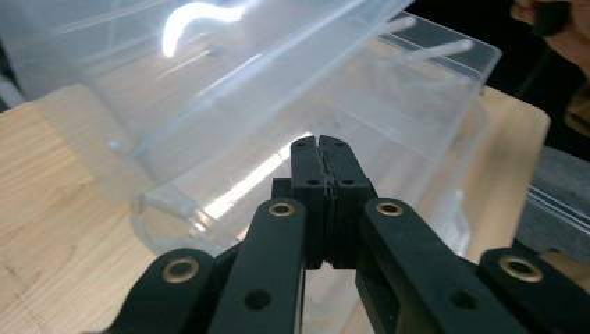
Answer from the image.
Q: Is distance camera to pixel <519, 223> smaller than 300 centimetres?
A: Yes
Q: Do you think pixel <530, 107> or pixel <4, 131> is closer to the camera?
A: Pixel <4, 131> is closer.
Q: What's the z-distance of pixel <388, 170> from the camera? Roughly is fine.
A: Looks like 37 centimetres.
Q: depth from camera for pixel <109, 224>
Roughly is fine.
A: That's 31 centimetres.
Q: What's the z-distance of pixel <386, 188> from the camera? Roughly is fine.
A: 36 centimetres, roughly.
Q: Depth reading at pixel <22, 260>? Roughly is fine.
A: About 28 centimetres.
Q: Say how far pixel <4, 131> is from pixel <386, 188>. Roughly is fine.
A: Around 48 centimetres.
